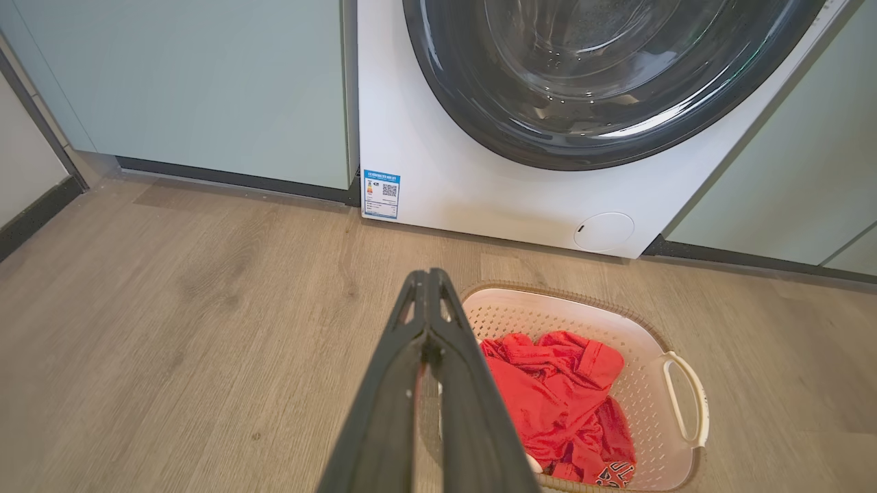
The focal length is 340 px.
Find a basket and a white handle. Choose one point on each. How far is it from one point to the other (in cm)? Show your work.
Basket: pixel (507, 307), depth ≈ 49.3 cm
White handle: pixel (695, 440), depth ≈ 35.0 cm
Offset in the image plane ≈ 21.3 cm
Depth offset = 49.3 − 35.0 = 14.3 cm
Straight-line distance = √(offset in the image plane² + depth offset²) = √(21.3² + 14.3²) = 25.7 cm
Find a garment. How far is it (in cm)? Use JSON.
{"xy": [556, 374], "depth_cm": 47.2}
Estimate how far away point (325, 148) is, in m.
0.60
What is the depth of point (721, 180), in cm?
58.3
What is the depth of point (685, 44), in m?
0.42
